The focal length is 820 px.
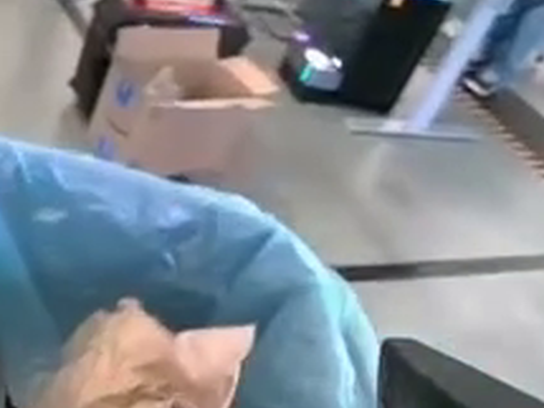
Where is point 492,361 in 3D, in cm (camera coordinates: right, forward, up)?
(61.4, 245.6, -45.2)

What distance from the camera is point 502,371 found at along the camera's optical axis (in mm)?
2430

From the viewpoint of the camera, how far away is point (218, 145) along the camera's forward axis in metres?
2.59

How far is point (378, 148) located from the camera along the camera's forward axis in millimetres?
3250

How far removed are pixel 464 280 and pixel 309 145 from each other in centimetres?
74.0

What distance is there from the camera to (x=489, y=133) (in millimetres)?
3717

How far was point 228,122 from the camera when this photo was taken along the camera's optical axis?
2.56 metres

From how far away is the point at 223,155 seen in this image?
2644 millimetres

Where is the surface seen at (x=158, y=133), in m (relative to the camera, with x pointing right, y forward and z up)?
(-0.343, 2.406, 0.209)

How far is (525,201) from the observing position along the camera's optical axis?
3.34 metres

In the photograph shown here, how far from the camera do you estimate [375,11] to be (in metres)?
3.25

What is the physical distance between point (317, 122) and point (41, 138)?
1.19 meters

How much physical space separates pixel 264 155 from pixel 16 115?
87.2 cm

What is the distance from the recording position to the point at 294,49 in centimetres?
345.5

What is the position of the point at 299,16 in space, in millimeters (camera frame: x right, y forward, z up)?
(100, 3618, 802)
